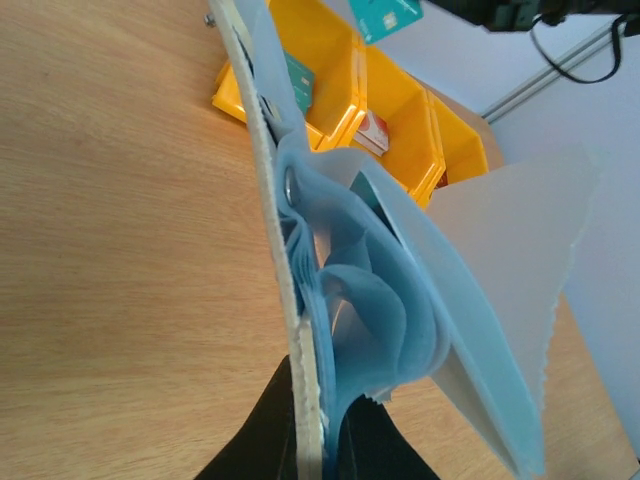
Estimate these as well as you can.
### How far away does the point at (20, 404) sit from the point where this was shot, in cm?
19.5 cm

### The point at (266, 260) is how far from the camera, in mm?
329 mm

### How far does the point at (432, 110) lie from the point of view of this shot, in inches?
19.3 in

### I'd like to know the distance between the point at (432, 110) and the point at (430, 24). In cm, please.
27.3 cm

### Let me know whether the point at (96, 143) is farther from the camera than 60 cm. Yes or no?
no

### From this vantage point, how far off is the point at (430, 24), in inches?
26.2 in

